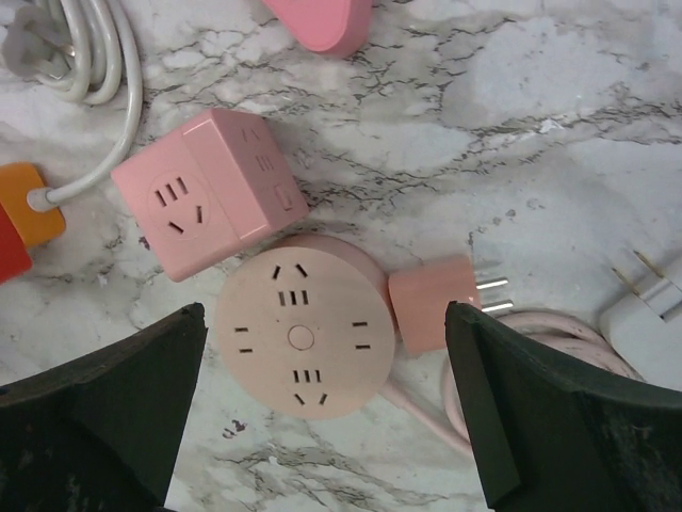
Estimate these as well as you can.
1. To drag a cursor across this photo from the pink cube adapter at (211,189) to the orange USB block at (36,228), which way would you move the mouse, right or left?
left
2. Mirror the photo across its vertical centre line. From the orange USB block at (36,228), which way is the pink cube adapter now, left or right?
left
